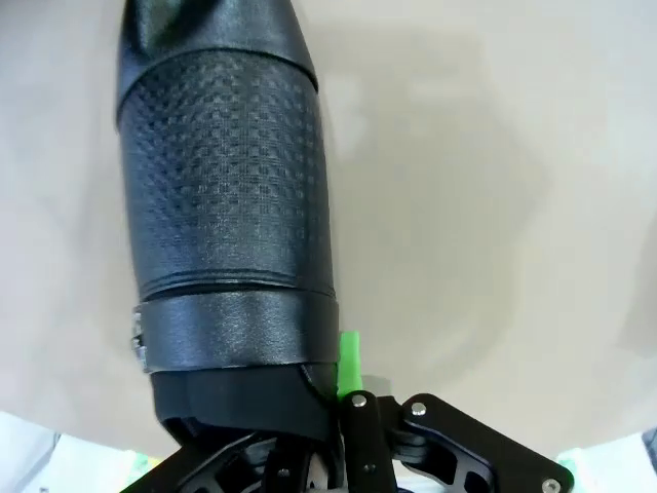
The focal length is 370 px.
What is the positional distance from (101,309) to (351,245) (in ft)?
0.537

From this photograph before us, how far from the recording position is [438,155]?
0.528 feet

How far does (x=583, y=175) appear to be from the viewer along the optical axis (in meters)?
0.160

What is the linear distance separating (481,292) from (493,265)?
17mm

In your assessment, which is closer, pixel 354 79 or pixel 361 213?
pixel 354 79

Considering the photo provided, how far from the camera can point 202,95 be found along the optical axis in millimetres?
95

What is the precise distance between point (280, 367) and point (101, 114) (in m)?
0.154

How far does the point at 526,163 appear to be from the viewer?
0.525 feet

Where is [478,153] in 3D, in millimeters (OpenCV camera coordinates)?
(68, -45, 159)

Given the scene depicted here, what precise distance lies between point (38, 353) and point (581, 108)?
40.4cm

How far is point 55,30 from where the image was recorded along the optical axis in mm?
131

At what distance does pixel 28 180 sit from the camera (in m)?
0.167

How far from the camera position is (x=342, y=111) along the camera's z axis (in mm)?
154

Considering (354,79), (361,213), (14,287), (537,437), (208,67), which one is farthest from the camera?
(537,437)

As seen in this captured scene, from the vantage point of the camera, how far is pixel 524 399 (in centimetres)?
23.0

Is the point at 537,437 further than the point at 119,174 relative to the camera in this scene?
Yes

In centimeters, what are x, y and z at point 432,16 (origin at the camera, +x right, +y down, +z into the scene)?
(4.3, -10.1, 13.4)

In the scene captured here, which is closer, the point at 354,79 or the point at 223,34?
the point at 223,34

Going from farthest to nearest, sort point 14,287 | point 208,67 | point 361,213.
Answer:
point 14,287, point 361,213, point 208,67

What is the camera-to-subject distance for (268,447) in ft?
0.304

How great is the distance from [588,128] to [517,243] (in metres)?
0.072

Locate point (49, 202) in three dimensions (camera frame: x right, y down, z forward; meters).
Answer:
(-0.166, -0.029, 0.174)

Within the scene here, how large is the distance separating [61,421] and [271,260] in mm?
345
